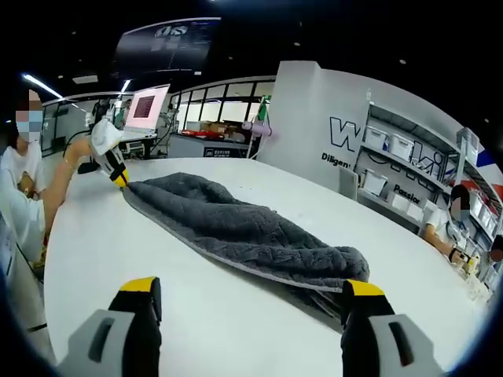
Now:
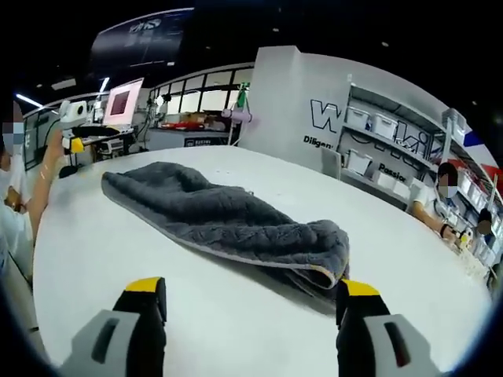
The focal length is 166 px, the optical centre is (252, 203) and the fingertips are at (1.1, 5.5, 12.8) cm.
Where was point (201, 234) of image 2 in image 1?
[236, 252]
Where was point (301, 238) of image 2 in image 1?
[332, 264]
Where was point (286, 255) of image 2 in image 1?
[317, 278]
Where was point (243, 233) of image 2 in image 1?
[280, 256]
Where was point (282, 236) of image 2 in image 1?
[316, 261]
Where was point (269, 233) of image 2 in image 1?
[305, 258]
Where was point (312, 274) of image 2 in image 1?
[334, 296]
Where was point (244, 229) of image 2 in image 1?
[280, 252]
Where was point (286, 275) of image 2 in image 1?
[310, 296]
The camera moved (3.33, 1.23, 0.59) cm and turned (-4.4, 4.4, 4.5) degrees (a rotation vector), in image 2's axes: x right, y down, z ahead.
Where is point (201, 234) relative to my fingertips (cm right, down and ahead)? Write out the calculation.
In image 1: (236, 252)
Lens distortion: small
Corrected for the turn = (236, 252) rotated by (4.4, -4.4, -4.5) degrees = (227, 240)
Disparity in x = 227 - 201 = 26 px
Pixels from centre = 227 - 252 = -25 px
Depth = (focal length * move right - pixels from centre * move ahead) / disparity = (166 * 3.33 - (-25) * 0.59) / 26 = (552.78 - (-14.75)) / 26 = 567.53 / 26 = 21.8 cm
Right of the camera: about -7.0 cm
Down from the camera: about 4.3 cm
From the fingertips = (right, down, depth) - fingertips = (-7.0, 4.3, 21.8) - (1.1, 5.5, 12.8) = (-8.1, -1.2, 9.0) cm
Between the fingers? no
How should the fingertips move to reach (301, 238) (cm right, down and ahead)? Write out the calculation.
In image 1: (332, 264)
Lens distortion: too large to triangulate
Depth by eye: about 18.3 cm
Right of the camera: about 5.7 cm
Down from the camera: about 4.1 cm
From the fingertips = (right, down, depth) - fingertips = (5.7, 4.1, 18.3) - (1.1, 5.5, 12.8) = (4.6, -1.4, 5.5) cm
Between the fingers? no
